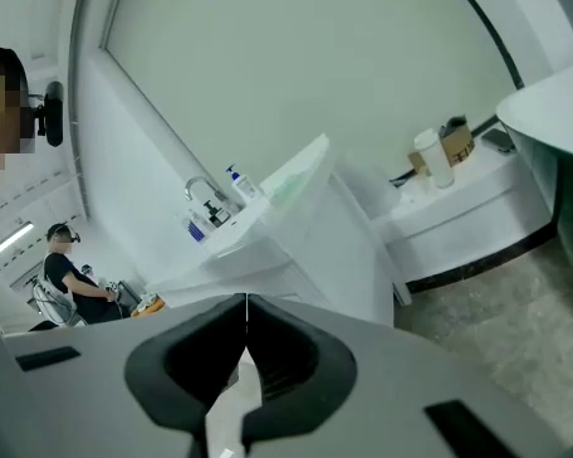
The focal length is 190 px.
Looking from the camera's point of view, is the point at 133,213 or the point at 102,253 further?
the point at 102,253

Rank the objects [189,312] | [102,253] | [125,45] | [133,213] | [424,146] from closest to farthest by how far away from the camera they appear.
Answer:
[189,312] → [424,146] → [125,45] → [133,213] → [102,253]

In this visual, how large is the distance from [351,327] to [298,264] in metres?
0.217

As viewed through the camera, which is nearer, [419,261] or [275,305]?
[275,305]

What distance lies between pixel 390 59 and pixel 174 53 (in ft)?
3.393

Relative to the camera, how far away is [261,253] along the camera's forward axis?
0.247 metres

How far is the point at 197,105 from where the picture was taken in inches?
31.60

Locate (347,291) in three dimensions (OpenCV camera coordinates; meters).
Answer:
(0.133, 0.136, 0.415)

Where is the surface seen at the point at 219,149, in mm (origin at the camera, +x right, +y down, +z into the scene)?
(-363, -436, 937)

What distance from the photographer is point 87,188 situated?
6.158 ft

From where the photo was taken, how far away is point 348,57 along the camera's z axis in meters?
0.518

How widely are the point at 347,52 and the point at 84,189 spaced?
12.375 ft

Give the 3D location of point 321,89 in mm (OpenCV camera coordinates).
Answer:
(153, -526, 623)

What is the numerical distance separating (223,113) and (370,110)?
673 mm

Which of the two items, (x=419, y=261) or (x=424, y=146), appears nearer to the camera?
(x=424, y=146)

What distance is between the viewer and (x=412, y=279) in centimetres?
80.3

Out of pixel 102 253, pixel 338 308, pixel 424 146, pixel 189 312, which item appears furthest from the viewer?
pixel 102 253

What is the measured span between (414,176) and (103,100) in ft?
6.388

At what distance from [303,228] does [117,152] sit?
5.317 ft

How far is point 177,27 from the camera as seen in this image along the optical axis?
1.743ft

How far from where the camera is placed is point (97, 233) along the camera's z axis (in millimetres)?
2745

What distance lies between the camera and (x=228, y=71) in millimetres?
654

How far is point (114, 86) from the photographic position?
27.68 inches
